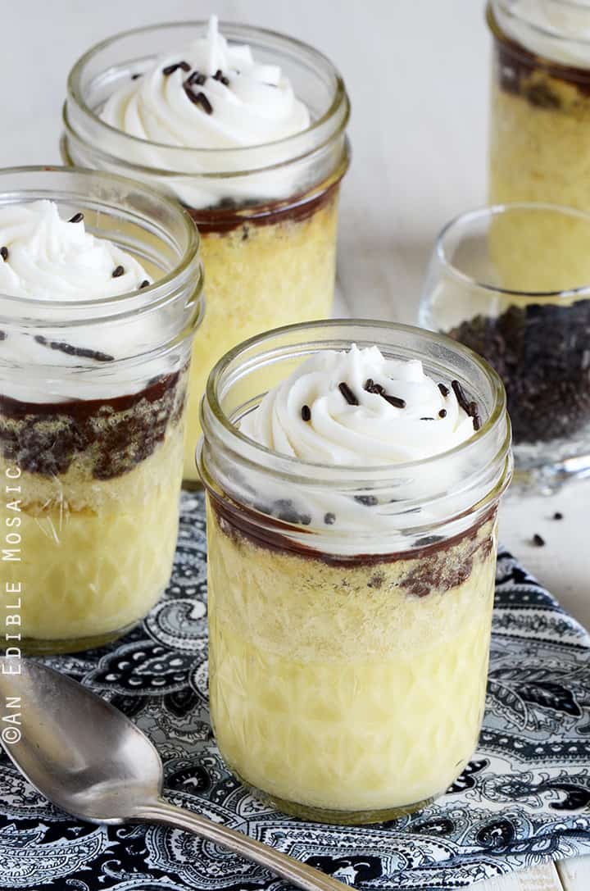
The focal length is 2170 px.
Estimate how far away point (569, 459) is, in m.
0.652
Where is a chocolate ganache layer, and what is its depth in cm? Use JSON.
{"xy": [419, 556], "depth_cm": 46.2}
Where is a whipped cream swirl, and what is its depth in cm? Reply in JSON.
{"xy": [359, 411], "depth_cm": 47.0}
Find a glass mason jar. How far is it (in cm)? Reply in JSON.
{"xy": [350, 592], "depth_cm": 46.1}
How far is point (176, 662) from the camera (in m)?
0.550
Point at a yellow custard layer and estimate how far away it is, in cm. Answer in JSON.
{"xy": [345, 672], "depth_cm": 47.1}
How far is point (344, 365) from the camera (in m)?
0.483
